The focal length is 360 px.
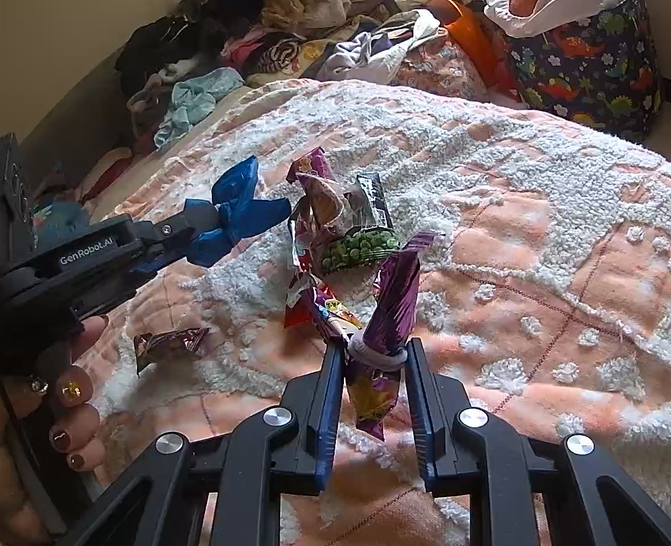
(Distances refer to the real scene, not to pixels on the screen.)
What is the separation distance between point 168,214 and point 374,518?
17.88 inches

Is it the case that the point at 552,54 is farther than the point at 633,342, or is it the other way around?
the point at 552,54

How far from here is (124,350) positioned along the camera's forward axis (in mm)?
279

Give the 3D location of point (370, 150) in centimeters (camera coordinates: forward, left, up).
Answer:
(28.3, -2.8, 10.1)

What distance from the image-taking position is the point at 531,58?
0.786 metres

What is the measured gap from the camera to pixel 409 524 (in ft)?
0.349

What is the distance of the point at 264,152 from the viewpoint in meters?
0.418

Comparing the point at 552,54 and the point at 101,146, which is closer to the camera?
the point at 552,54

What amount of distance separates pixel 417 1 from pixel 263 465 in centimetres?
176.4

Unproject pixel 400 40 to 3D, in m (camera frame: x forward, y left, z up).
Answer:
(1.081, -0.215, 0.848)

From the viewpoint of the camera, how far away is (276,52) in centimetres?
135.9

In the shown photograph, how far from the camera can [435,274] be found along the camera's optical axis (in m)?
0.179

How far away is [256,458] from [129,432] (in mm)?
207

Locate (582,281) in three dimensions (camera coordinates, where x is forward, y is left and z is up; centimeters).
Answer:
(13.6, -11.4, -0.5)

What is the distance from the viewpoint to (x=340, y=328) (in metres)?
0.116

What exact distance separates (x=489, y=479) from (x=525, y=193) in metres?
0.179

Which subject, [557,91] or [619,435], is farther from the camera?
[557,91]

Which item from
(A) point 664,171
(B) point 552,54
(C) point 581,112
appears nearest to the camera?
(A) point 664,171

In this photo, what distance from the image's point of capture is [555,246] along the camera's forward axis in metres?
0.154

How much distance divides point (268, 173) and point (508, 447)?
33.4cm

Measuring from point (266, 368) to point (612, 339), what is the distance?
17.4 centimetres

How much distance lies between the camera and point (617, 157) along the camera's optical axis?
6.64 inches

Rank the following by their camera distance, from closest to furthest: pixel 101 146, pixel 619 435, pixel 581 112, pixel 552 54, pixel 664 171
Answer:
pixel 619 435 → pixel 664 171 → pixel 552 54 → pixel 581 112 → pixel 101 146
